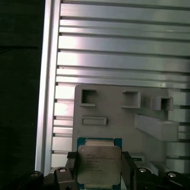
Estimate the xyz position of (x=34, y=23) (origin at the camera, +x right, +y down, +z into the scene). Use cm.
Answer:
(-46.8, -56.1, 120.6)

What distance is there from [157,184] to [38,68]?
3.996ft

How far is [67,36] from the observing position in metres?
0.377

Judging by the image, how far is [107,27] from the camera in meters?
0.378

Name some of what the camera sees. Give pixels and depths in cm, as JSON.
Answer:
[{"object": "cpu", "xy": [97, 168], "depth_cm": 15.1}]

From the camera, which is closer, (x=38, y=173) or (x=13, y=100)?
(x=38, y=173)

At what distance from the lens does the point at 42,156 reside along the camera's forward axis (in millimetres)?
357

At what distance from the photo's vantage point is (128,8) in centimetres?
38.2

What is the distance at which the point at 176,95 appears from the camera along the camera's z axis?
37.7 centimetres

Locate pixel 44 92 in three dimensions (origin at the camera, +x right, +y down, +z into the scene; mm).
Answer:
(-119, -6, 364)

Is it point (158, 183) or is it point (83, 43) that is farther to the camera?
point (83, 43)

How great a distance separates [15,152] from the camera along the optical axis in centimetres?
115.8

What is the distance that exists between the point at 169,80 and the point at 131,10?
0.192m

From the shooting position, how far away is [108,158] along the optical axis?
15.1cm

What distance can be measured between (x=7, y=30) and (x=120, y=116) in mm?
1243

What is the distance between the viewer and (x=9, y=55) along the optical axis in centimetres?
119.0

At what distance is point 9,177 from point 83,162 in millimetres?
1313

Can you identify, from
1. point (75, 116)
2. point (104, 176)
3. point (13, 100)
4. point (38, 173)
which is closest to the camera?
point (38, 173)
